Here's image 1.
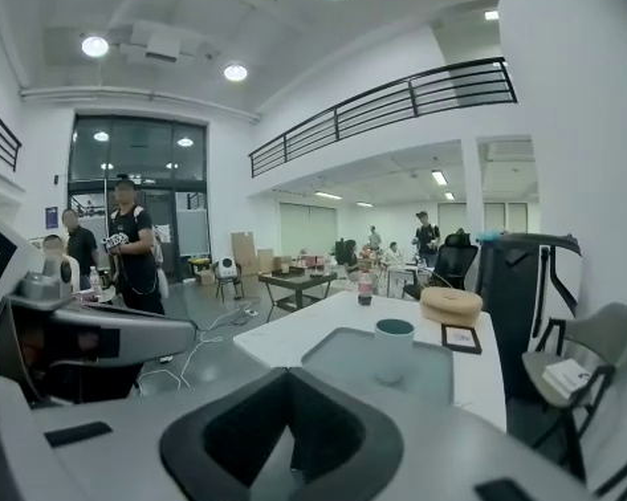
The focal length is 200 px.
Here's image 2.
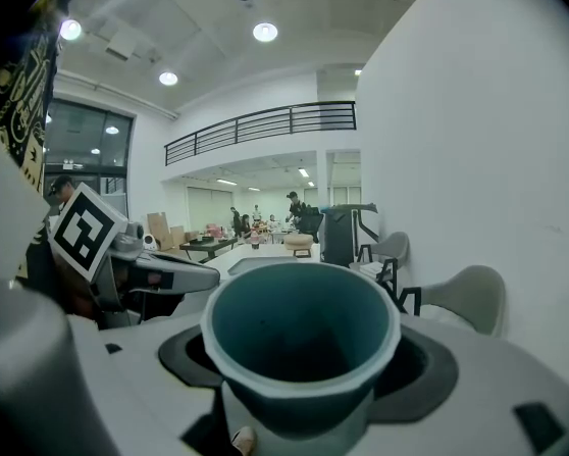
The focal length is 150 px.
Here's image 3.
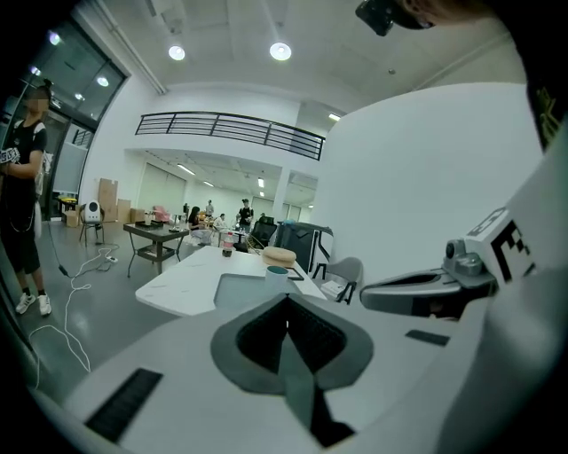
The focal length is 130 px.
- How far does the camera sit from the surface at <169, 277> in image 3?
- 0.41 m.
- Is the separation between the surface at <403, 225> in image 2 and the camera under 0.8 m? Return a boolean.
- False
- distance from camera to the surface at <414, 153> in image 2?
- 0.98 m.
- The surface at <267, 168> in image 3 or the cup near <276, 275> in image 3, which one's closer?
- The cup near <276, 275> in image 3.
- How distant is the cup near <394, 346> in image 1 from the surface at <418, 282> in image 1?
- 2.17 m.
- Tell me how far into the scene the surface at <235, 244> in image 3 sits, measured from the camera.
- 2.26 m.
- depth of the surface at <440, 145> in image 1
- 2.59 m.
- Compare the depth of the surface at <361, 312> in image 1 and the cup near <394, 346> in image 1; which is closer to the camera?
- The cup near <394, 346> in image 1.
